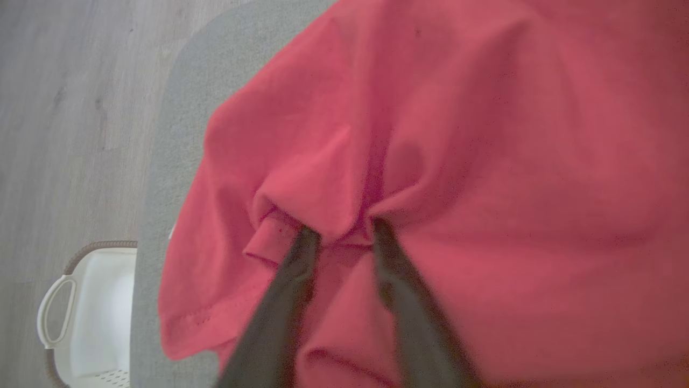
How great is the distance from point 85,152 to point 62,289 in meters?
0.474

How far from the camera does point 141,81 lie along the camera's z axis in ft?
2.341

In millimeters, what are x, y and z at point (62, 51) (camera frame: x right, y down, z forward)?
(-933, -511, 802)

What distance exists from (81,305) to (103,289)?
0.041 meters

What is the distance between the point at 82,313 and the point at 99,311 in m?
0.024

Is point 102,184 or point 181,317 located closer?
point 181,317

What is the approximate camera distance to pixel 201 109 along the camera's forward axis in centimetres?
19.4

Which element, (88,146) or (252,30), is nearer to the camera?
(252,30)

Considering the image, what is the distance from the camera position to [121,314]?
1.529ft

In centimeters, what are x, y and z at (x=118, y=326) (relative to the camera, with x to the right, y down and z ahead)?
(-41.2, 22.0, 46.0)

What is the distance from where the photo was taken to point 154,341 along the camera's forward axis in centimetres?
15.9

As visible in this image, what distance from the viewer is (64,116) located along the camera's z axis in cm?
74.0

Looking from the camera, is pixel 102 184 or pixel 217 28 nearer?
pixel 217 28

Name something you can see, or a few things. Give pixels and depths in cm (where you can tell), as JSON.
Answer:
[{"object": "white basket", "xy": [81, 318], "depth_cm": 43.5}, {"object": "wooden floor", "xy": [65, 108], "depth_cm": 74.6}, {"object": "garment", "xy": [485, 134]}]

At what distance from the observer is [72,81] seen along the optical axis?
0.763 meters

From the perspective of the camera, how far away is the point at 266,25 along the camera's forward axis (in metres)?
0.200

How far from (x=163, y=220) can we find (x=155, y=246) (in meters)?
0.018

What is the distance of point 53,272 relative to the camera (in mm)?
629
